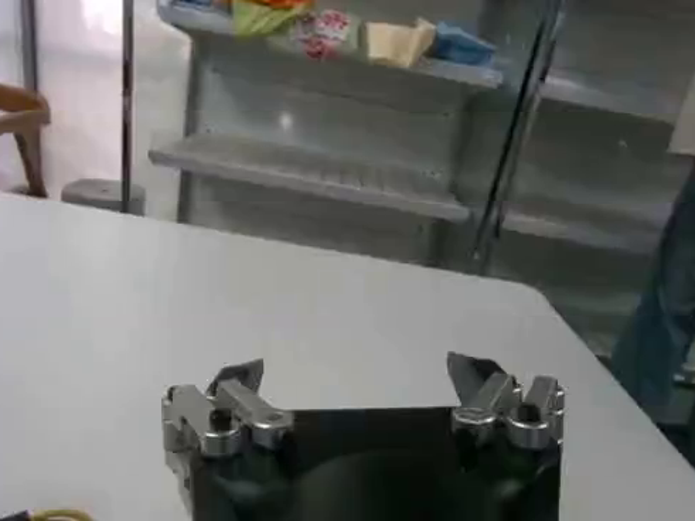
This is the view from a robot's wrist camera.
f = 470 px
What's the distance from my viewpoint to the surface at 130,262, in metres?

About 0.499 m from the camera.

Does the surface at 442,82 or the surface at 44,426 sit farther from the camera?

The surface at 442,82 is more distant.

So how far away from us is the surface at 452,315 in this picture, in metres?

0.525 m, roughly.

